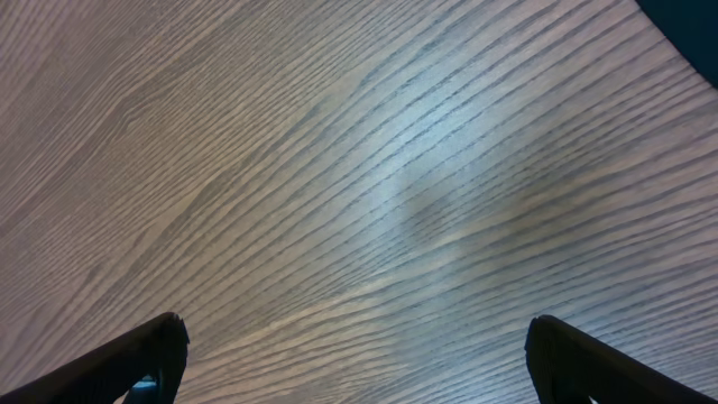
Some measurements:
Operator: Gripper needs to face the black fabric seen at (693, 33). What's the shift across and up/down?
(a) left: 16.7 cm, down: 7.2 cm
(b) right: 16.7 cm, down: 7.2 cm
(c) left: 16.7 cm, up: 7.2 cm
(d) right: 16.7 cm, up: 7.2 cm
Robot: d
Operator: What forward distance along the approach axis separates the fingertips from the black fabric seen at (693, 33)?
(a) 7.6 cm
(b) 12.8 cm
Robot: b
